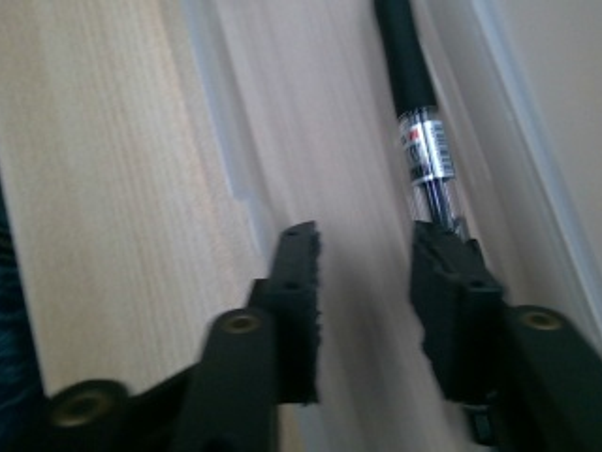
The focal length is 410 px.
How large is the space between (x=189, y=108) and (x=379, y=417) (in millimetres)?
104

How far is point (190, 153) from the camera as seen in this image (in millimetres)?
124

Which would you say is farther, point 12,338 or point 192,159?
point 12,338

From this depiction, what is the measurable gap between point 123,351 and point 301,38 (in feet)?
0.345

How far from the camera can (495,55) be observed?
117mm

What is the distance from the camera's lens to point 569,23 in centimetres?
11.5

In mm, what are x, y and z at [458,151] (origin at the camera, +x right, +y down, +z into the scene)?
(45, -21, 115)

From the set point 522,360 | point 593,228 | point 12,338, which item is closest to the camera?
point 522,360

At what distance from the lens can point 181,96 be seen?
0.126m

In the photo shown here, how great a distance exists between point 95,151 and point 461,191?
10.8 cm

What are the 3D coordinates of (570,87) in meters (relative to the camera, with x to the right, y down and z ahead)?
(0.079, -0.040, 0.113)

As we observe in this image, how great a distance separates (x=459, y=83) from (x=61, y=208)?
0.124 meters

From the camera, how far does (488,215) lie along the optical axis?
0.111 meters

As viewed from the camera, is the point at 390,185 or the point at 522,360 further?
the point at 390,185

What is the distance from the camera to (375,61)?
0.395 ft

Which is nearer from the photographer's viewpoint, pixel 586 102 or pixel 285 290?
pixel 285 290

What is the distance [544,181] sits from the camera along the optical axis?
0.111 meters

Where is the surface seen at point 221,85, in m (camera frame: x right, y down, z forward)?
(-0.024, -0.042, 0.125)

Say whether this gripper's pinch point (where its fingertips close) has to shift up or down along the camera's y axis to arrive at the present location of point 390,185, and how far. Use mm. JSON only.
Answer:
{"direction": "up", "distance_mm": 18}

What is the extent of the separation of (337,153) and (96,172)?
72 mm

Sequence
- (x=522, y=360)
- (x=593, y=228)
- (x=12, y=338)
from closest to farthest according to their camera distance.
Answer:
(x=522, y=360) → (x=593, y=228) → (x=12, y=338)

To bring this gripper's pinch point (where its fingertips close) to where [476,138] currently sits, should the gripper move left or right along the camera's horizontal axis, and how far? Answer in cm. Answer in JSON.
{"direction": "right", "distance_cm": 3.4}

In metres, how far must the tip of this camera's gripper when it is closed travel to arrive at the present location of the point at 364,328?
0.022

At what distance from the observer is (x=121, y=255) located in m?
0.122

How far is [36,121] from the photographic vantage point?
0.428ft

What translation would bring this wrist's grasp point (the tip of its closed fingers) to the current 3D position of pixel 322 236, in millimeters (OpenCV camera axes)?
(-11, -3, 5)

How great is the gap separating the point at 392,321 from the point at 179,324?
0.060m
